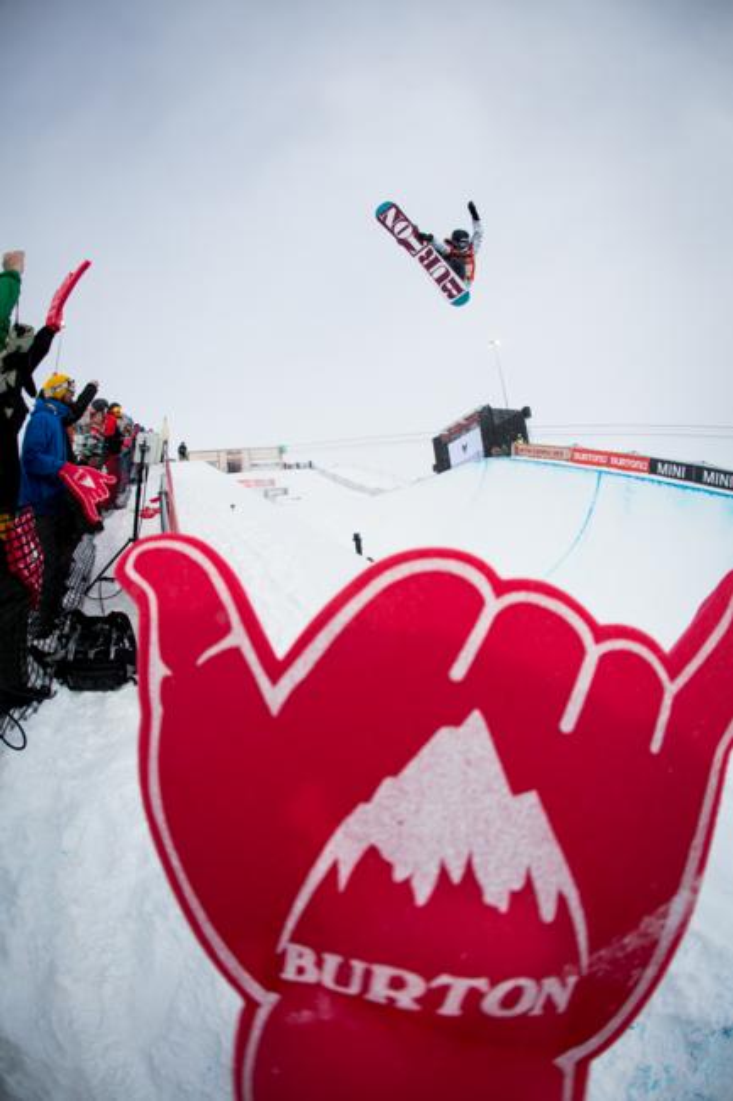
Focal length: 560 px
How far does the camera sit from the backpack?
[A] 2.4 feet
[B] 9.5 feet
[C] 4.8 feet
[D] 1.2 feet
[B] 9.5 feet
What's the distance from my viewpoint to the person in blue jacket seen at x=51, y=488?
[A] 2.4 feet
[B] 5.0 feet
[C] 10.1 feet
[C] 10.1 feet
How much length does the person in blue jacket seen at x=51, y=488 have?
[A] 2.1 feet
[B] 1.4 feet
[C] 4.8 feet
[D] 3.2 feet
[C] 4.8 feet
